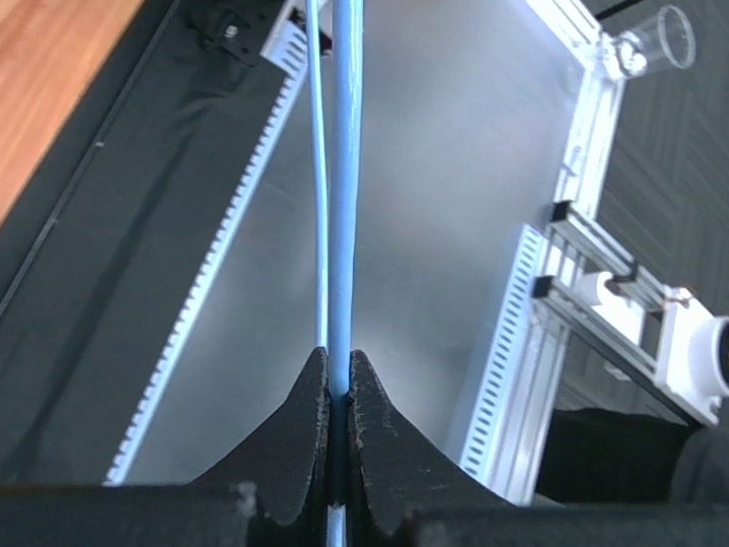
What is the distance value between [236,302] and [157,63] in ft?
0.684

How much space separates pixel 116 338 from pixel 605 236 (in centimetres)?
64.8

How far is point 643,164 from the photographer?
8.727 ft

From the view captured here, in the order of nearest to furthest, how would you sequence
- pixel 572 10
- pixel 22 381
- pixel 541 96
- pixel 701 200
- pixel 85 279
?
pixel 22 381 < pixel 85 279 < pixel 541 96 < pixel 572 10 < pixel 701 200

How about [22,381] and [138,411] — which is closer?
[22,381]

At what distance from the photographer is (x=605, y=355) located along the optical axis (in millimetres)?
884

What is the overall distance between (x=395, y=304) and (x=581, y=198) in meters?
0.367

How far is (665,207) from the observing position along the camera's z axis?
2736mm

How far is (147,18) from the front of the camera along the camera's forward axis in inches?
21.10

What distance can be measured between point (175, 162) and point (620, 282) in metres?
0.629

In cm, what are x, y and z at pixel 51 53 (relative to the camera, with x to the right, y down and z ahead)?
(-23.6, -16.6, 48.4)

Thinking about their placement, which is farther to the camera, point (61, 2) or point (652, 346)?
point (652, 346)

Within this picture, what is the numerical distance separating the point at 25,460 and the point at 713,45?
11.655ft

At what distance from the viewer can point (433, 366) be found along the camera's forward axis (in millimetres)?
696

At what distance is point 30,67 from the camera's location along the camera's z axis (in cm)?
47.4

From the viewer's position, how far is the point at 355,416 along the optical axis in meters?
0.104

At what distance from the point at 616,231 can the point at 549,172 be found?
5.797 feet

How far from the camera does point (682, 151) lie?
2886 millimetres

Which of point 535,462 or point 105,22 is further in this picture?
point 535,462

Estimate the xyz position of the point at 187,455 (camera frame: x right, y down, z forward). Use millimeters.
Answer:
(-141, 144, 518)

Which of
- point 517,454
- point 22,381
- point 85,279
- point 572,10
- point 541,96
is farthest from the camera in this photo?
point 572,10

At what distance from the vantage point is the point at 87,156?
0.493 metres

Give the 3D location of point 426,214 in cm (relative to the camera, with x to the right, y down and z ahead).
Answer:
(6.6, -6.3, 71.2)
